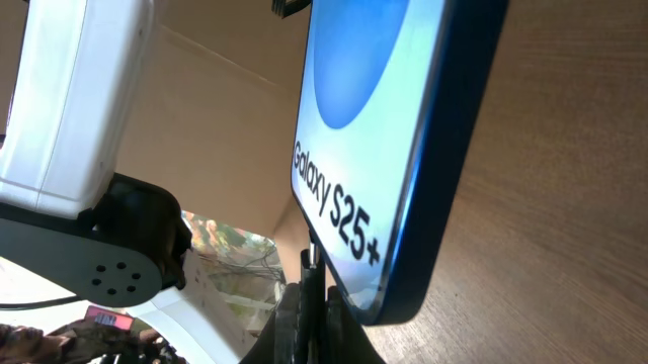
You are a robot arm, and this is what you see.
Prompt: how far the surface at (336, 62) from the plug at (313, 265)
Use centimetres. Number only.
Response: 6.2

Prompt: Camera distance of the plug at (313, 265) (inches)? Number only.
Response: 4.2

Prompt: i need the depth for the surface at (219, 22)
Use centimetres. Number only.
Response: 74.7

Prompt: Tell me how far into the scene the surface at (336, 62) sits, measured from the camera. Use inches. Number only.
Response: 3.1

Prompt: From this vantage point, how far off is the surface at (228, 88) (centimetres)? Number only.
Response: 80.4

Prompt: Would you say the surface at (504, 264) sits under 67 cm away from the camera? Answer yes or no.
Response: yes

